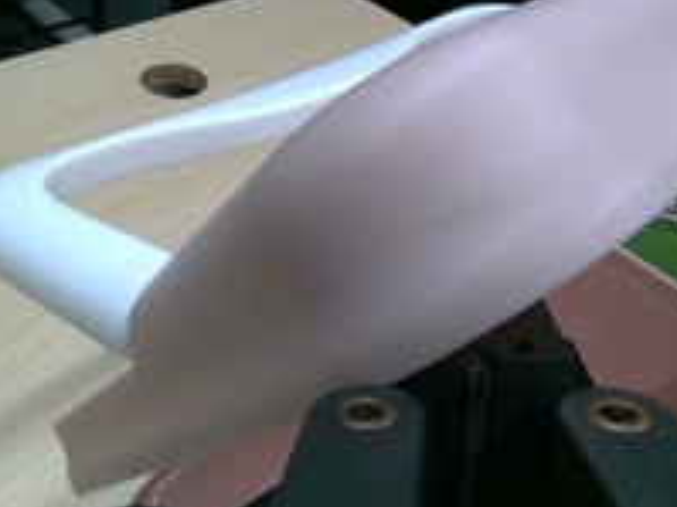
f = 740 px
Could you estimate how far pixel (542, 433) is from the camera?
roughly 0.082 m
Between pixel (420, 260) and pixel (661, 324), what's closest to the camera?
pixel (420, 260)
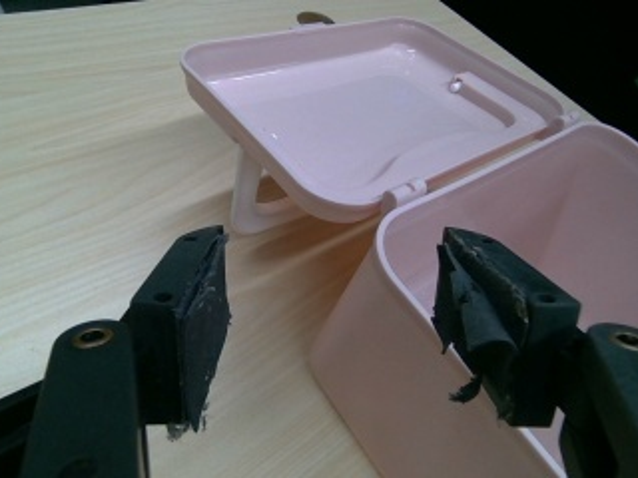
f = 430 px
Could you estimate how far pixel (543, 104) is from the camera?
roughly 0.297 m
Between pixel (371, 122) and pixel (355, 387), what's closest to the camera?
pixel (355, 387)
